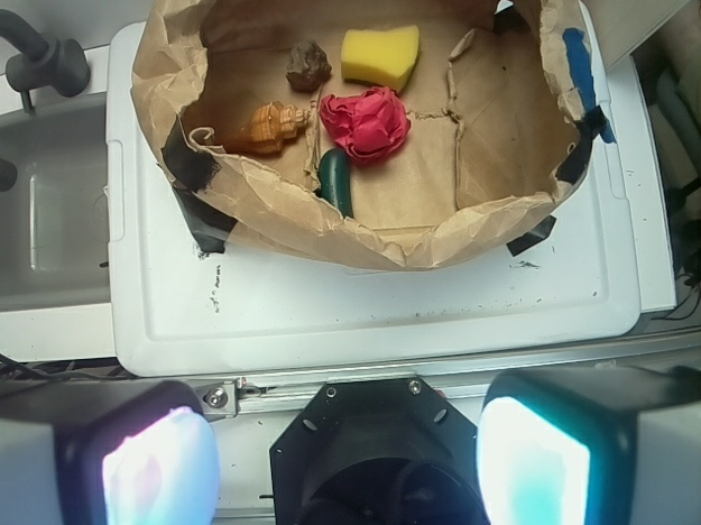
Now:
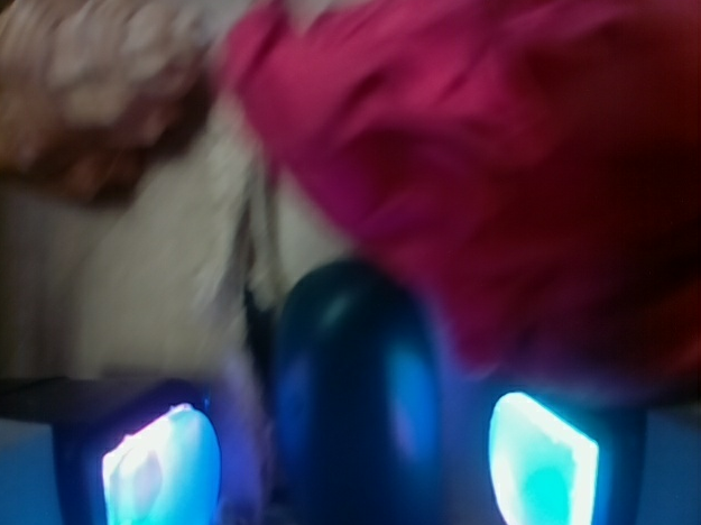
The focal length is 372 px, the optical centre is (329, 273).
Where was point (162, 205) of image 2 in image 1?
[293, 157]
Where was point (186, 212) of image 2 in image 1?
[299, 158]
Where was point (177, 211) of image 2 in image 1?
[296, 157]
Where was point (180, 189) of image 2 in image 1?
[297, 153]
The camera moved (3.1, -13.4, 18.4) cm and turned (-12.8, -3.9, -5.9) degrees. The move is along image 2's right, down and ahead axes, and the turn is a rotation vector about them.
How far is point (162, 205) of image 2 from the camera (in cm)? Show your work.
Same point in image 1: (293, 157)
Lens distortion: small
Without the rotation = (293, 157) rotated by (12.8, 3.9, 5.9) degrees = (334, 56)
Shift in x = 334 - 162 = 172 px
Pixels from centre = 334 - 329 = 5 px
Depth = (focal length × move right - pixels from centre × move ahead) / shift = (372 × 3.1 - 5 × 18.4) / 172 = (1153.2 - 92) / 172 = 1061.2 / 172 = 6.2 cm
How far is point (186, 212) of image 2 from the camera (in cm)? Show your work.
Same point in image 1: (299, 158)
Lens distortion: small
Without the rotation = (299, 158) rotated by (12.8, 3.9, 5.9) degrees = (340, 57)
Shift in y = 57 - 212 = -155 px
Pixels from centre = 57 - 273 = -216 px
Depth = (focal length × move down - pixels from centre × move ahead) / shift = (372 × (-13.4) - (-216) × 18.4) / (-155) = (-4984.8 - (-3974.4)) / (-155) = -1010.4 / (-155) = 6.5 cm
